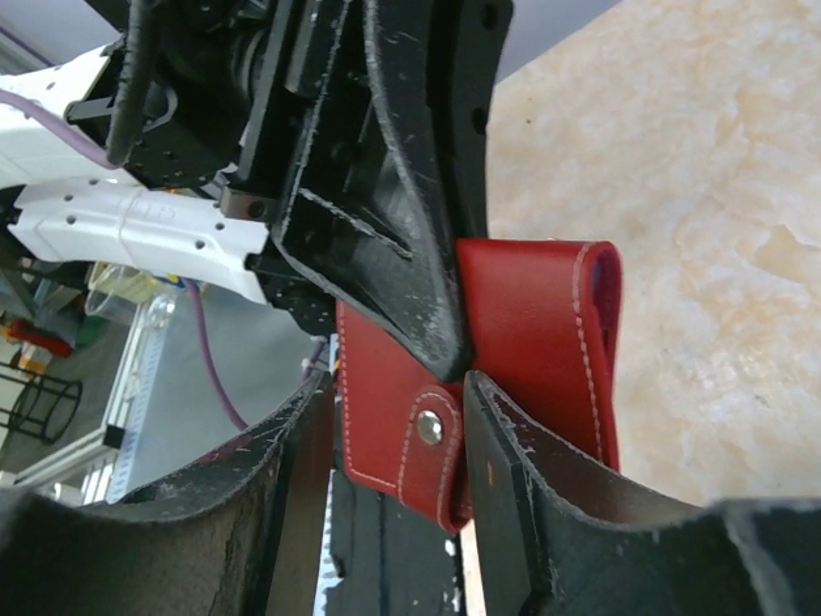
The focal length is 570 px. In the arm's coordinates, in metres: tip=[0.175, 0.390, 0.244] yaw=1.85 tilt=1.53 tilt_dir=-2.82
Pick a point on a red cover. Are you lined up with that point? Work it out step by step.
Red cover: at (543, 285)
Where the gripper would land if lowered vertically: (427, 402)
Error right in the picture ~ 0.045 m
Error up in the picture ~ 0.008 m
Picture right, in the arm's axes = (cos(yaw), sin(yaw)) = (cos(1.85), sin(1.85)) = (-0.276, 0.961)
Picture up, in the arm's axes = (-sin(yaw), cos(yaw)) = (-0.961, -0.276)
Move = error right * picture right + error up * picture up = 0.045 * (-0.276, 0.961) + 0.008 * (-0.961, -0.276) = (-0.020, 0.041) m
New position = tip + move = (0.175, 0.390) + (-0.020, 0.041) = (0.155, 0.431) m
Length of the move = sqrt((-0.020)**2 + 0.041**2) = 0.046 m
Lined up (within 0.02 m)? 0.046 >= 0.02, so no
